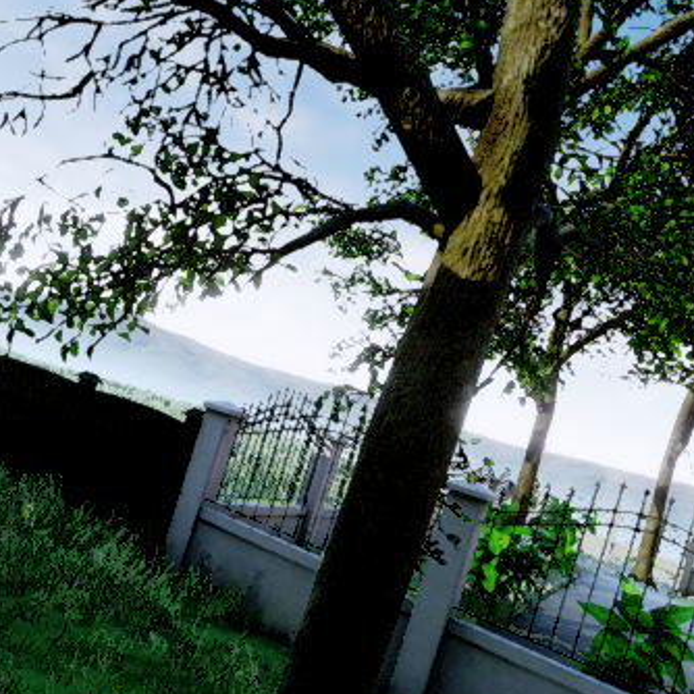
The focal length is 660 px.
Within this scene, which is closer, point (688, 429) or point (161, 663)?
point (161, 663)

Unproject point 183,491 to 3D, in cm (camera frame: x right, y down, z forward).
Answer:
(-216, 190, 836)

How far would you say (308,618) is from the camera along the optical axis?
184 centimetres

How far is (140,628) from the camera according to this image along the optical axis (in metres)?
6.13

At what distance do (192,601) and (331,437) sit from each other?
4.21 metres

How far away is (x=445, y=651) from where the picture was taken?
6.74 m

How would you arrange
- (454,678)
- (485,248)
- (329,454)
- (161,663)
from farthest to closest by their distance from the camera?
(329,454) → (454,678) → (161,663) → (485,248)

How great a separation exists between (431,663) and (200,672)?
2.40 m

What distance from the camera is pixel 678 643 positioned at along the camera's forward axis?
7.61 m

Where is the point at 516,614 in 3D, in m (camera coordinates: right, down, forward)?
(3.50, 5.74, 14.45)

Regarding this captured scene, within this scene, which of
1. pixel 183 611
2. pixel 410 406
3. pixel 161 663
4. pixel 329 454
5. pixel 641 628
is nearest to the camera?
pixel 410 406

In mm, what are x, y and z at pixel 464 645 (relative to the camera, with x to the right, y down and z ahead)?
(1130, 3002, 6686)

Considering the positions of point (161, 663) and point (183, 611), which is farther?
point (183, 611)

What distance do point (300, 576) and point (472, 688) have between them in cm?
214

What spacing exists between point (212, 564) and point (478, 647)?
10.8ft

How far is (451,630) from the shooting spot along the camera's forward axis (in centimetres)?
674

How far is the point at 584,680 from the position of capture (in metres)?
6.21

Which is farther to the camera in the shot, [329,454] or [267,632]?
[329,454]

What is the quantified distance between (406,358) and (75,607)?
535cm

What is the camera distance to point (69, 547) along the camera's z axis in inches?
294

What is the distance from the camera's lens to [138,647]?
571cm

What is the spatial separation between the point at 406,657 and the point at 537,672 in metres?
1.24

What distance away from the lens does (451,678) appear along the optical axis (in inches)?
262
